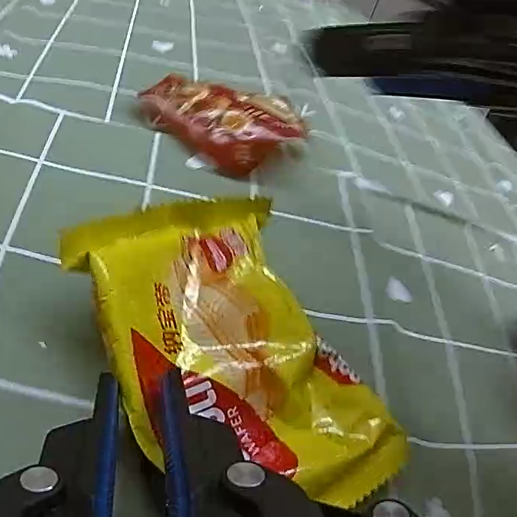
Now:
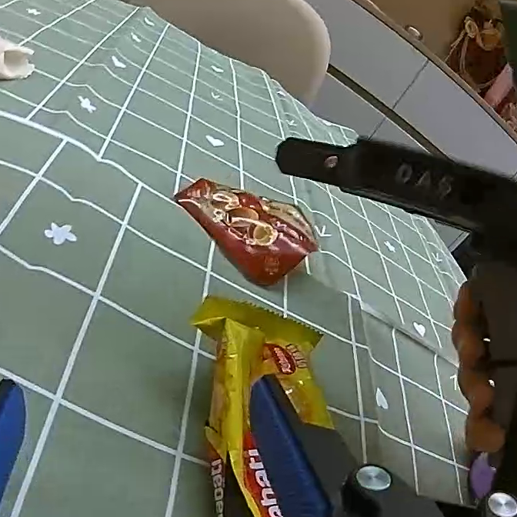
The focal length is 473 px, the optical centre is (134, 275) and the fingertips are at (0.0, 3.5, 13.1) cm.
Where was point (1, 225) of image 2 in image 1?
out of view
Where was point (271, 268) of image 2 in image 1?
[243, 157]
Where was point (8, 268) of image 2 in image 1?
out of view
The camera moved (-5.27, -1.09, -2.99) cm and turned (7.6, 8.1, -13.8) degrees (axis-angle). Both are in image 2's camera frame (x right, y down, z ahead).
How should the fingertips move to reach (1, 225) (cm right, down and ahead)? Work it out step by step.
Match in image 1: out of view, so can't triangulate
Estimated depth: about 18.9 cm
Right of the camera: about -5.5 cm
Down from the camera: about -2.0 cm
From the fingertips = (right, down, depth) - fingertips = (-5.5, -2.0, 18.9) - (0.0, 3.5, 13.1) = (-5.5, -5.5, 5.8) cm
Between the fingers? no
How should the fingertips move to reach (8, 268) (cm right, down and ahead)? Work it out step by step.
Match in image 1: out of view, so can't triangulate
Estimated depth: about 17.6 cm
Right of the camera = (x - centre x) * depth / focal length = (8 - 134) * 17.6 / 473 = -4.7 cm
Down from the camera = (y - centre y) * depth / focal length = (268 - 275) * 17.6 / 473 = -0.3 cm
From the fingertips = (right, down, depth) - fingertips = (-4.7, -0.3, 17.6) - (0.0, 3.5, 13.1) = (-4.7, -3.8, 4.5) cm
Between the fingers? no
